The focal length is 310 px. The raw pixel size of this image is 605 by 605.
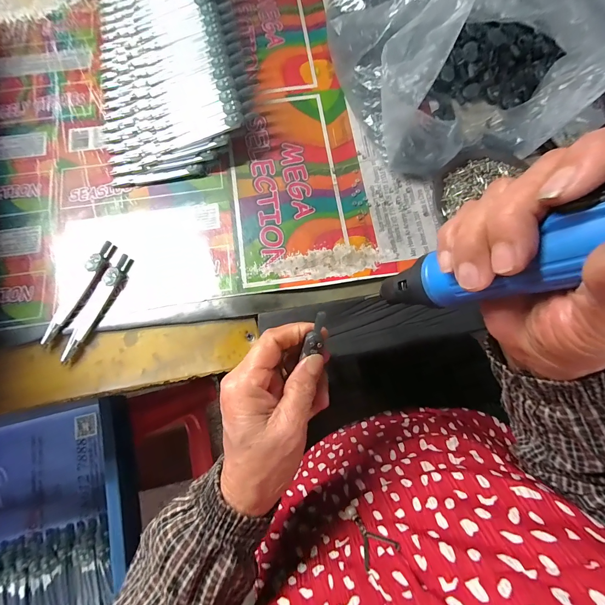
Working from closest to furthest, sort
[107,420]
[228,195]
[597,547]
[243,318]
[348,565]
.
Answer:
[597,547] < [348,565] < [243,318] < [228,195] < [107,420]

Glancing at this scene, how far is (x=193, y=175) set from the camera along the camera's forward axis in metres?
0.32

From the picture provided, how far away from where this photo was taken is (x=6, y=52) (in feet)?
1.19

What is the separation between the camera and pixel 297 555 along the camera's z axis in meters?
0.24

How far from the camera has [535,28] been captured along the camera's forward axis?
1.096ft

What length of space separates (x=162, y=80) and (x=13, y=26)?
0.752 feet

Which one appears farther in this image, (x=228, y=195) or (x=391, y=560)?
(x=228, y=195)

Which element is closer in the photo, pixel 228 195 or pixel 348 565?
pixel 348 565

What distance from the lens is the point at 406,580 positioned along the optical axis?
0.618 ft

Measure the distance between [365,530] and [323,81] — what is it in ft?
1.46

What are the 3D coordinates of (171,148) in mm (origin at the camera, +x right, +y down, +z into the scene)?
(-132, -155, 308)

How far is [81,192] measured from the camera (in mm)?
320

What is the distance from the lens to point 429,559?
0.637 feet

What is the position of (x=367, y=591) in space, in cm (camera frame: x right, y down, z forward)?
(4.1, 18.2, 19.3)

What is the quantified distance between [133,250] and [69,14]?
33.4 cm

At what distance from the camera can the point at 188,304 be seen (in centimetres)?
28.6

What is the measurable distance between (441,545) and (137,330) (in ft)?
0.94

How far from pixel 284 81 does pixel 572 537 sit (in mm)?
464

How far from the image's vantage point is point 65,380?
273mm

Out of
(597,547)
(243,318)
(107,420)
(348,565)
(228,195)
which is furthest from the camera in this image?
(107,420)

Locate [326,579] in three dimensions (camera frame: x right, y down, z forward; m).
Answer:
(0.017, 0.189, 0.209)

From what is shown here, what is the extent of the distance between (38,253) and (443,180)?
16.06 inches

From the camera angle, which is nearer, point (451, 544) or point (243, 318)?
point (451, 544)
